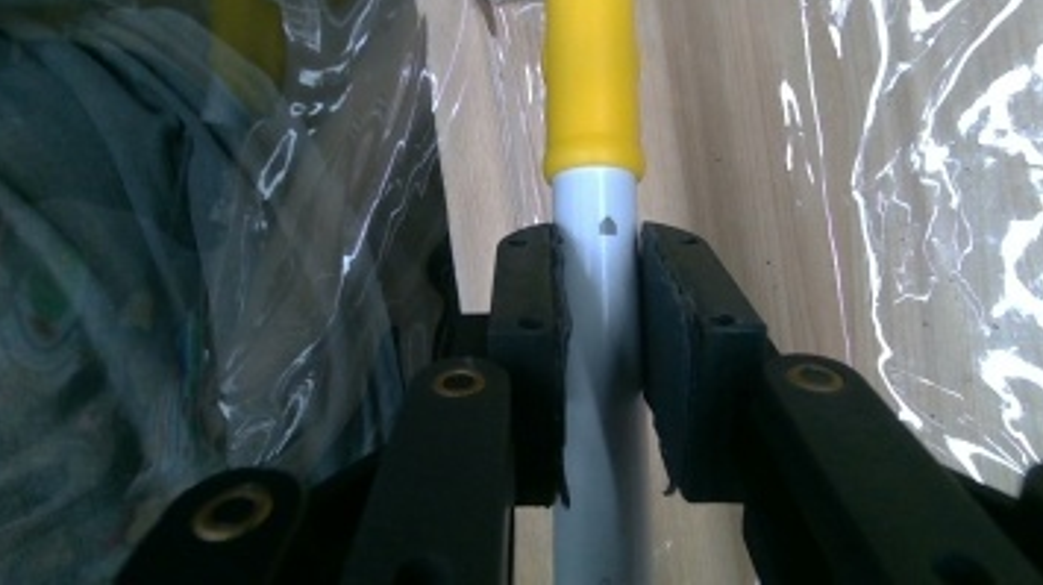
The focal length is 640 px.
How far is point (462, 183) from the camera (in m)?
0.22
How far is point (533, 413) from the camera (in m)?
0.08
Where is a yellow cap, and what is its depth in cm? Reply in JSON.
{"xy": [594, 160], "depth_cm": 10.7}
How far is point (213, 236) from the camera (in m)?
0.25
